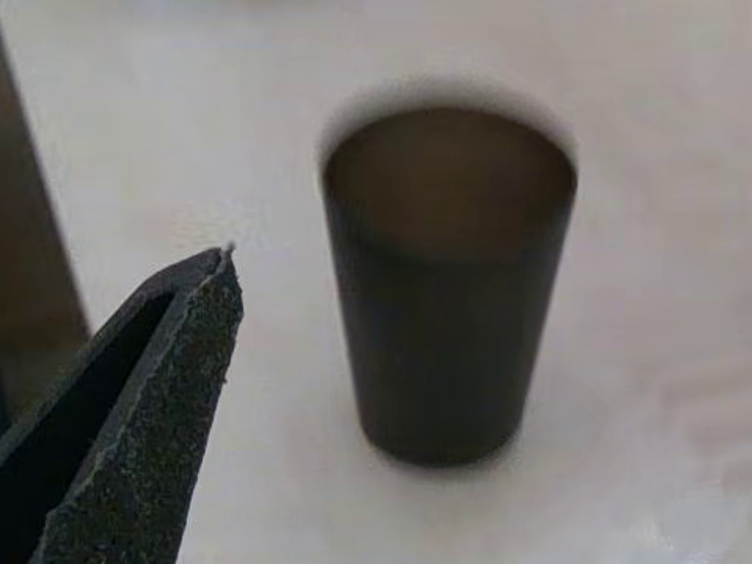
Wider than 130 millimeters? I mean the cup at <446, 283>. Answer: Nope
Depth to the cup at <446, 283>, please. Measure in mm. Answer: 286 millimeters
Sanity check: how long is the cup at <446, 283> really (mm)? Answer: 121 millimeters
